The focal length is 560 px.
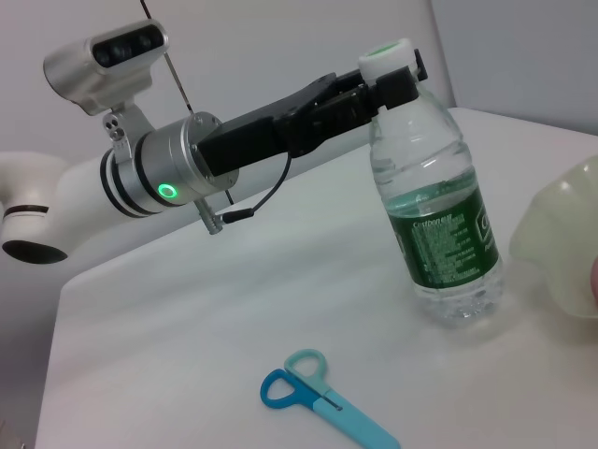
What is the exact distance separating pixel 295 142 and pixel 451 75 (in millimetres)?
533

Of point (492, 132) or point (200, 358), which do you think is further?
point (492, 132)

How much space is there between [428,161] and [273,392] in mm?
195

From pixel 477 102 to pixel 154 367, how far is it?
549mm

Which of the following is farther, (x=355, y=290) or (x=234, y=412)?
(x=355, y=290)

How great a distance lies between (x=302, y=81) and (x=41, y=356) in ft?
1.673

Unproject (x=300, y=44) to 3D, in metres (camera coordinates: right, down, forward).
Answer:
(-0.007, -0.239, 0.749)

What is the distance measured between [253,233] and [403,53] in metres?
0.381

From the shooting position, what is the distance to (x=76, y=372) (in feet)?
1.705

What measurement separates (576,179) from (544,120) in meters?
0.283

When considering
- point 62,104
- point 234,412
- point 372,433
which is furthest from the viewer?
point 62,104

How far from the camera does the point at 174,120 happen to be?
740 millimetres

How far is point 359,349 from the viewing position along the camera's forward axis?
414mm

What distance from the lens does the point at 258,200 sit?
75.6cm

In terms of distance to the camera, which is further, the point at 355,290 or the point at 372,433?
the point at 355,290

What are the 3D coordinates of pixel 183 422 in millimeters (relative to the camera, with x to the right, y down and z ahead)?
(-87, 141, 408)

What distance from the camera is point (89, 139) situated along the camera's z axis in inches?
27.67

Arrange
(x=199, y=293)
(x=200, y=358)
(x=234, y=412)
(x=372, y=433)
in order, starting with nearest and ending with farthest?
(x=372, y=433), (x=234, y=412), (x=200, y=358), (x=199, y=293)

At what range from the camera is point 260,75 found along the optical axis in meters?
0.748

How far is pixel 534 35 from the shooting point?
0.622 m

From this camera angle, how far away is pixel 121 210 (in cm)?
42.5

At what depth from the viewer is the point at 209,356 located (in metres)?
0.469

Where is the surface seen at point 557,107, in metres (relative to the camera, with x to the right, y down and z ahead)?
(0.283, -0.134, 0.643)
